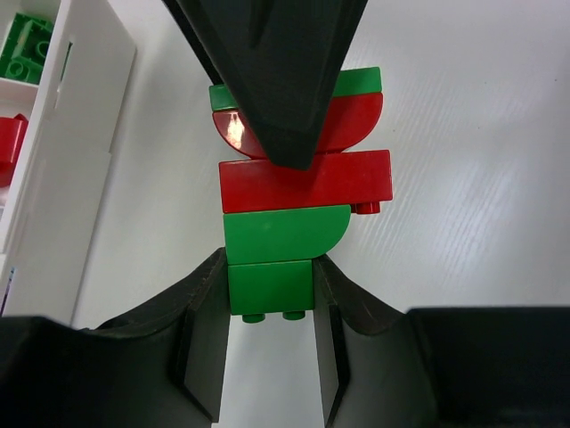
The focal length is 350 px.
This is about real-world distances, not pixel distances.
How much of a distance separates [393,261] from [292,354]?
4.30 inches

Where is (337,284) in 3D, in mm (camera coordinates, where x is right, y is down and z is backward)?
(14, 21, -102)

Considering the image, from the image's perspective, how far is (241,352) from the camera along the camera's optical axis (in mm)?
281

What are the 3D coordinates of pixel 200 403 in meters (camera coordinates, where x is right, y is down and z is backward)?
(-0.023, 0.050, -0.091)

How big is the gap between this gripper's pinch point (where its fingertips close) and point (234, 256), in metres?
0.027

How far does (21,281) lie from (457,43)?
370mm

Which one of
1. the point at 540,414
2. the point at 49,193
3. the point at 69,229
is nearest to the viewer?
the point at 540,414

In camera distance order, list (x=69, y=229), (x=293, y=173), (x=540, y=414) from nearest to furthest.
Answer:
(x=540, y=414) → (x=293, y=173) → (x=69, y=229)

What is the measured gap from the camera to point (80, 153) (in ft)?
0.848

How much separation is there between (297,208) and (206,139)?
19.5 cm

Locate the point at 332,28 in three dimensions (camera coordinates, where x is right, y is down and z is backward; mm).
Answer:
(11, -45, -83)

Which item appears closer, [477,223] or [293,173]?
[293,173]

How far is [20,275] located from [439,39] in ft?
1.174

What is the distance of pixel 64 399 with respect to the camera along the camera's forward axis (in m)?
0.043

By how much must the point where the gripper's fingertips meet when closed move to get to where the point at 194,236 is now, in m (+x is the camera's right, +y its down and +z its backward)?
(-0.071, 0.000, -0.141)

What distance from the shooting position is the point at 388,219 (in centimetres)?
28.0

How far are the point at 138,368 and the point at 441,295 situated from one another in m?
0.265

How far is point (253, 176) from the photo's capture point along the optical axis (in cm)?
12.5

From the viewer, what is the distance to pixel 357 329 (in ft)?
0.207

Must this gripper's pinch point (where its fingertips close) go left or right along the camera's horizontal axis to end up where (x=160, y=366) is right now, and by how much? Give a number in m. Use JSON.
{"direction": "left", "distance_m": 0.017}

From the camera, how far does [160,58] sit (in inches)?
11.95

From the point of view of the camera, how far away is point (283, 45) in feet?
0.272

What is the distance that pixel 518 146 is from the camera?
277 millimetres

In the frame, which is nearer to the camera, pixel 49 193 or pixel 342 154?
pixel 342 154

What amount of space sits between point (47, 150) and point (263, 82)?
203 millimetres

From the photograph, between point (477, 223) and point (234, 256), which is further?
point (477, 223)

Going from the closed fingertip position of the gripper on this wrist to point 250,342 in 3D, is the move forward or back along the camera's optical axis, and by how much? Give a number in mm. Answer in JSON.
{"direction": "forward", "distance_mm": 132}
